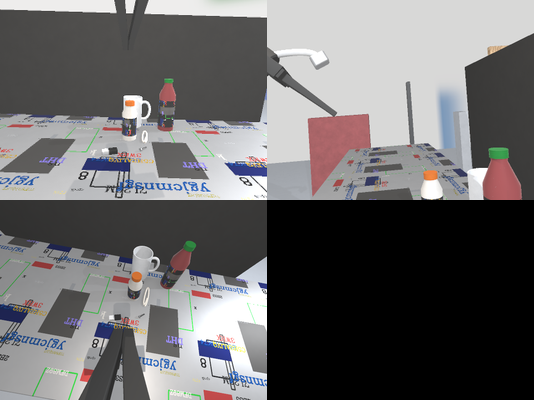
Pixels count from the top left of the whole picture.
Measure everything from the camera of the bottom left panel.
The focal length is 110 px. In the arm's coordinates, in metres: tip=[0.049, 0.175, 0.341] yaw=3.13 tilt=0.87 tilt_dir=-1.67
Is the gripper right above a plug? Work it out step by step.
Plug: at (115, 317)
Where the gripper would land if it went straight down: (123, 348)
Offset right in the picture ≈ -0.028 m
Offset up in the picture ≈ 0.097 m
Picture right, in the arm's axes = (cos(yaw), sin(yaw)) = (cos(3.13), sin(3.13)) = (-1.000, 0.012)
Picture up, in the arm's axes = (-sin(yaw), cos(yaw)) = (-0.012, -1.000)
Move = offset right × picture right + offset up × picture up = -0.028 × (-1.000, 0.012) + 0.097 × (-0.012, -1.000) = (0.027, -0.097) m
Goal = tip + move = (0.049, 0.175) + (0.027, -0.097) = (0.076, 0.078) m
Distance to move = √(0.027² + (-0.097)²) = 0.101 m
Lined up (within 0.02 m)? 0.101 ≥ 0.02, so no
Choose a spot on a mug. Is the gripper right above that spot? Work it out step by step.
Mug: at (143, 263)
Where the gripper would land if it went straight down: (123, 348)
Offset right in the picture ≈ 0.064 m
Offset up in the picture ≈ 0.268 m
Picture right, in the arm's axes = (cos(yaw), sin(yaw)) = (cos(3.13), sin(3.13)) = (-1.000, 0.012)
Picture up, in the arm's axes = (-sin(yaw), cos(yaw)) = (-0.012, -1.000)
Move = offset right × picture right + offset up × picture up = 0.064 × (-1.000, 0.012) + 0.268 × (-0.012, -1.000) = (-0.067, -0.267) m
Goal = tip + move = (0.049, 0.175) + (-0.067, -0.267) = (-0.018, -0.092) m
Distance to move = √((-0.067)² + (-0.267)²) = 0.275 m
Lined up (within 0.02 m)? 0.275 ≥ 0.02, so no
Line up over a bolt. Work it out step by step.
Bolt: at (141, 315)
Where the gripper would land if it went straight down: (123, 348)
Offset right in the picture ≈ 0.062 m
Offset up in the picture ≈ 0.104 m
Picture right, in the arm's axes = (cos(yaw), sin(yaw)) = (cos(3.13), sin(3.13)) = (-1.000, 0.012)
Picture up, in the arm's axes = (-sin(yaw), cos(yaw)) = (-0.012, -1.000)
Move = offset right × picture right + offset up × picture up = 0.062 × (-1.000, 0.012) + 0.104 × (-0.012, -1.000) = (-0.063, -0.103) m
Goal = tip + move = (0.049, 0.175) + (-0.063, -0.103) = (-0.014, 0.072) m
Distance to move = √((-0.063)² + (-0.103)²) = 0.121 m
Lined up already (within 0.02 m)? 0.121 ≥ 0.02, so no
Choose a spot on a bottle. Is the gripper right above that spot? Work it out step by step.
Bottle: at (134, 286)
Where the gripper would land if it went straight down: (123, 348)
Offset right in the picture ≈ 0.033 m
Offset up in the picture ≈ 0.170 m
Picture right, in the arm's axes = (cos(yaw), sin(yaw)) = (cos(3.13), sin(3.13)) = (-1.000, 0.012)
Picture up, in the arm's axes = (-sin(yaw), cos(yaw)) = (-0.012, -1.000)
Move = offset right × picture right + offset up × picture up = 0.033 × (-1.000, 0.012) + 0.170 × (-0.012, -1.000) = (-0.035, -0.170) m
Goal = tip + move = (0.049, 0.175) + (-0.035, -0.170) = (0.014, 0.005) m
Distance to move = √((-0.035)² + (-0.170)²) = 0.174 m
Lined up (within 0.02 m)? 0.174 ≥ 0.02, so no
